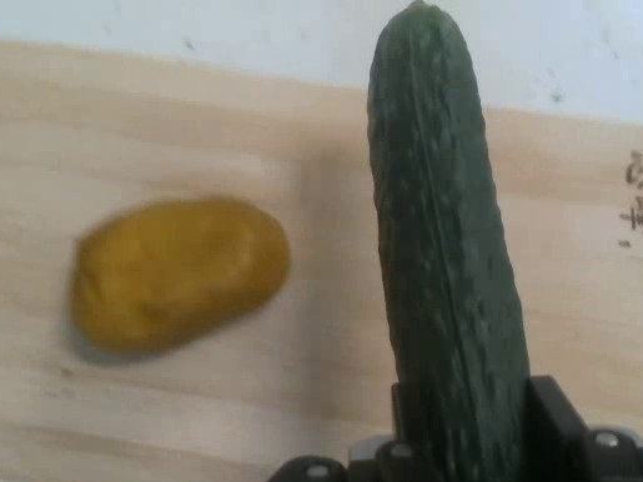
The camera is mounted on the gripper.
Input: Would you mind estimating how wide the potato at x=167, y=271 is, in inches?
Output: ~2.2 inches.
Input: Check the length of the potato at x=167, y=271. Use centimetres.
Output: ~9.0 centimetres.
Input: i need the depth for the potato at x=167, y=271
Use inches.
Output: ~11.6 inches.
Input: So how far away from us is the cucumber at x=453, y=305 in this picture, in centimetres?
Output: ~17.7 centimetres.
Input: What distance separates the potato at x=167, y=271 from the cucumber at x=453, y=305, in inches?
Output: ~5.9 inches.
